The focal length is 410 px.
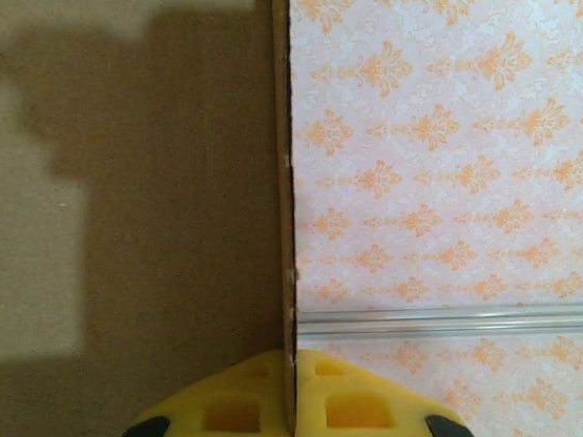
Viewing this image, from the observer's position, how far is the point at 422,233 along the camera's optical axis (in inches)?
22.69

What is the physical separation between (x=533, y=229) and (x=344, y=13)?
386mm

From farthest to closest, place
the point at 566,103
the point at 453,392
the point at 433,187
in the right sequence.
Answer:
the point at 453,392 > the point at 433,187 > the point at 566,103

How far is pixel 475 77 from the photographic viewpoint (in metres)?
0.432

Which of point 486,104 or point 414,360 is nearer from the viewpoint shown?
point 486,104

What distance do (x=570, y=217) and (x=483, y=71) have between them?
0.833 ft

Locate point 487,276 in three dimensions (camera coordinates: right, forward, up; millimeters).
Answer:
(299, 621, -89)

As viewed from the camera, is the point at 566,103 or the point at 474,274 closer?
the point at 566,103

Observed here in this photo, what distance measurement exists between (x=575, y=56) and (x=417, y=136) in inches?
6.77

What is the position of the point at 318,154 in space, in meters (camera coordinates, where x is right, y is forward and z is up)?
(0.033, 0.503, 0.078)

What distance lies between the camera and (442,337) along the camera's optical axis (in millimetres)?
663

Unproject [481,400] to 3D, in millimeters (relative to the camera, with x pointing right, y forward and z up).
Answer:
(270, 579, -259)

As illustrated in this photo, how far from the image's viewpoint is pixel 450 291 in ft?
2.124

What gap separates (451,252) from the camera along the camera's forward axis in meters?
0.595

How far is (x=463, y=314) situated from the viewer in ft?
2.186

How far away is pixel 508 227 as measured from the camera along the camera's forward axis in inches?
22.00

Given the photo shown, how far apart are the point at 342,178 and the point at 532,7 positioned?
0.262m

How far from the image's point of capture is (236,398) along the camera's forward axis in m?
0.072

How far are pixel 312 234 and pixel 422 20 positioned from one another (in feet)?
0.999

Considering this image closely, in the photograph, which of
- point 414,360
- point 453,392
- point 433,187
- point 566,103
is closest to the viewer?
point 566,103

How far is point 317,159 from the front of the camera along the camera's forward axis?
0.506m

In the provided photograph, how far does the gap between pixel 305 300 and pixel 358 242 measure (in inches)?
6.04

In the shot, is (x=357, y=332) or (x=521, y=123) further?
(x=357, y=332)
